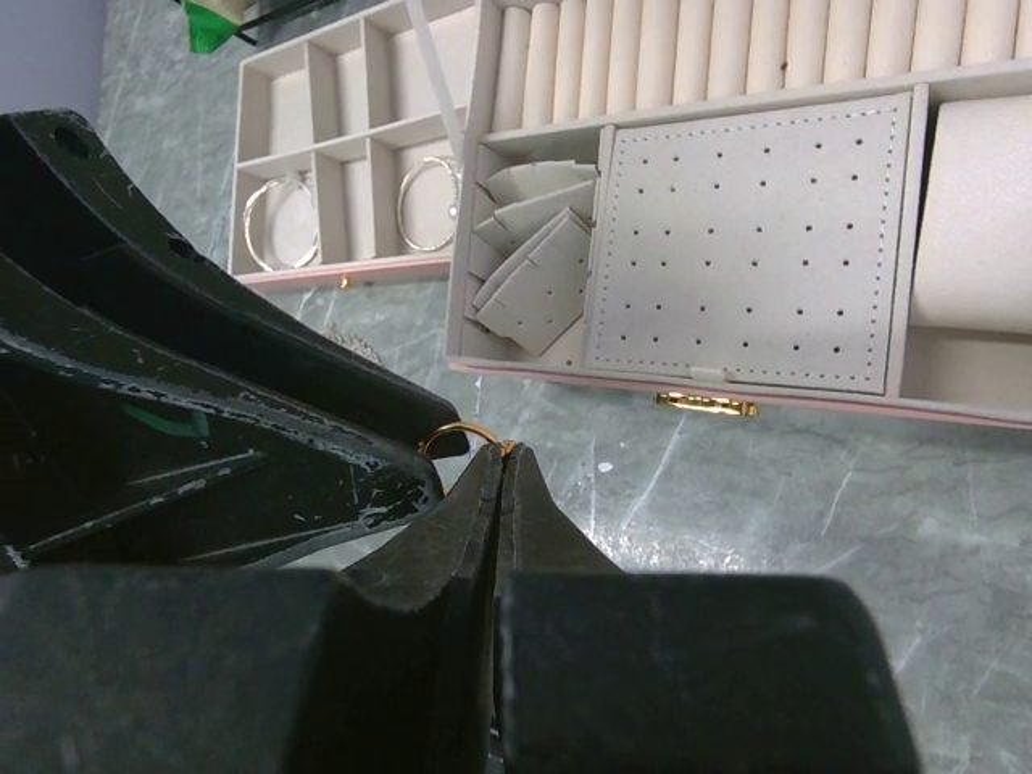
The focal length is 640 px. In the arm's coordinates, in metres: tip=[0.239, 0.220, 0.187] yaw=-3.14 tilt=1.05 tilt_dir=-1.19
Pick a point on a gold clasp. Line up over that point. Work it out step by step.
Gold clasp: at (707, 403)
Spot straight below the gripper: (505, 462)
Error right in the picture: about 0.014 m
Error up in the picture: about 0.016 m
Picture right, in the arm's axes = (cos(yaw), sin(yaw)) = (cos(-3.14), sin(-3.14)) = (-1.000, -0.002)
Picture up, in the arm's axes = (-sin(yaw), cos(yaw)) = (0.002, -1.000)
Move = error right * picture right + error up * picture up = 0.014 * (-1.000, -0.002) + 0.016 * (0.002, -1.000) = (-0.014, -0.016) m
Target = tip + move = (0.239, 0.220) + (-0.014, -0.016) = (0.225, 0.204) m
Distance to move = sqrt((-0.014)^2 + (-0.016)^2) = 0.021 m
Lined up already (within 0.02 m)? 0.021 >= 0.02, so no
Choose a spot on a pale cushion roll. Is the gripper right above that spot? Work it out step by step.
Pale cushion roll: at (768, 39)
Spot straight below the gripper: (505, 462)
Error right in the picture: about 0.038 m
Error up in the picture: about 0.147 m
Picture right, in the arm's axes = (cos(yaw), sin(yaw)) = (cos(-3.14), sin(-3.14)) = (-1.000, -0.002)
Picture up, in the arm's axes = (-sin(yaw), cos(yaw)) = (0.002, -1.000)
Move = error right * picture right + error up * picture up = 0.038 * (-1.000, -0.002) + 0.147 * (0.002, -1.000) = (-0.038, -0.147) m
Target = tip + move = (0.239, 0.220) + (-0.038, -0.147) = (0.201, 0.073) m
Distance to move = sqrt((-0.038)^2 + (-0.147)^2) = 0.152 m
Lined up (within 0.02 m)? 0.152 >= 0.02, so no
